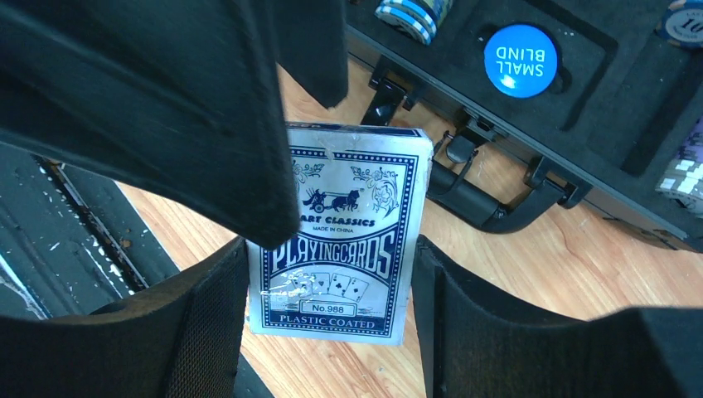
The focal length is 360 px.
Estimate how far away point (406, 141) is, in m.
0.120
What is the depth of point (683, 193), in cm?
20.9
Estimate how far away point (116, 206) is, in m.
0.290
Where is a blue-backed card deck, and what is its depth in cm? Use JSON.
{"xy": [330, 282], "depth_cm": 13.9}
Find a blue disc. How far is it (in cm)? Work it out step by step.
Location: (521, 61)
Endpoints: (484, 60), (557, 60)
Span in the image = 557 - 484 = 73 px
Actual span ≈ 4.9 cm
Distance = focal length · actual span / span in the image = 360 · 4.9 / 73 = 24.2 cm
